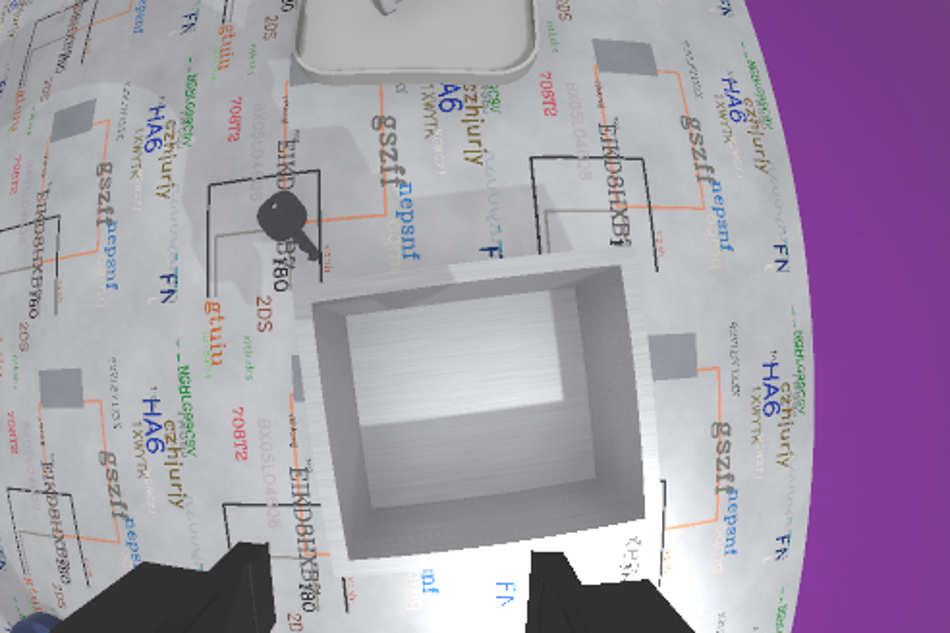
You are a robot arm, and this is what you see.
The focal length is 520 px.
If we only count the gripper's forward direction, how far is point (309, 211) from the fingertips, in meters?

0.163

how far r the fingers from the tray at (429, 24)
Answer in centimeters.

30.7

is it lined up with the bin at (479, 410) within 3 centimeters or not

nope

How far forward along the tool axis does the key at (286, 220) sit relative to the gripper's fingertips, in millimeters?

159

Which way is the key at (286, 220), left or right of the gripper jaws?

left

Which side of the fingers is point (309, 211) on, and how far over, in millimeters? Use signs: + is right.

-63

